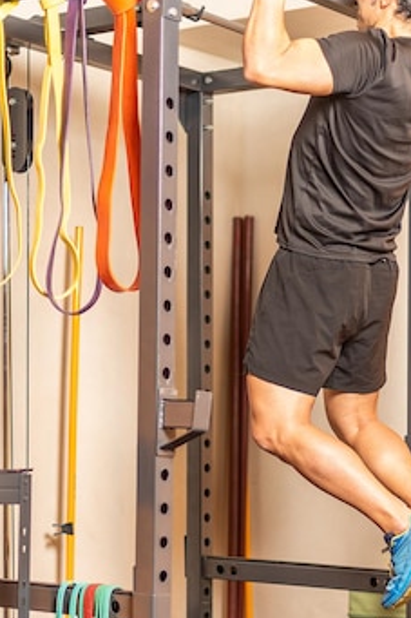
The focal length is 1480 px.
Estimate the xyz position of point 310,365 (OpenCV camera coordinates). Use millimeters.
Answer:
(280, 150, 3924)

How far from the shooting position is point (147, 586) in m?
3.28

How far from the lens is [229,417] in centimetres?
570

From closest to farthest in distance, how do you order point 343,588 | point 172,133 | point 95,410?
point 172,133, point 343,588, point 95,410

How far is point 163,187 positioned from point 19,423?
66.2 inches

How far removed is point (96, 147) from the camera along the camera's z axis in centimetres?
533

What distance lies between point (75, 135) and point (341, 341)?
5.12 feet

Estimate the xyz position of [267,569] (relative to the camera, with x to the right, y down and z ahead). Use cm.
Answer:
(19, 82, 464)

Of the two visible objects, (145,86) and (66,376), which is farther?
(66,376)

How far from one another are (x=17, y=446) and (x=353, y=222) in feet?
4.93

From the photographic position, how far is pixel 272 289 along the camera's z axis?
3.99 meters

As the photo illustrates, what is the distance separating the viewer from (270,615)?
5.59 metres

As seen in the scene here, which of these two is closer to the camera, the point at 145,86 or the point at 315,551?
the point at 145,86

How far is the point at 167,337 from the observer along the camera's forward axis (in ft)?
11.1

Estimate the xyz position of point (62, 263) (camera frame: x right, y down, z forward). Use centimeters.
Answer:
(-49, -15, 508)

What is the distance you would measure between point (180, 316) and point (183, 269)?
0.59 feet

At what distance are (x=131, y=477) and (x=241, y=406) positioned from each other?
59cm

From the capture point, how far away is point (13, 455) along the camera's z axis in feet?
15.8

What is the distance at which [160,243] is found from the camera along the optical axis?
3.38 metres

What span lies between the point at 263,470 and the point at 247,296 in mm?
672

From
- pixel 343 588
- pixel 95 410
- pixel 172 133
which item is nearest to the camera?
pixel 172 133

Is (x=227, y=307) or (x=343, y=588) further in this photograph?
(x=227, y=307)

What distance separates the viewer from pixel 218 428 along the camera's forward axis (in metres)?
5.68
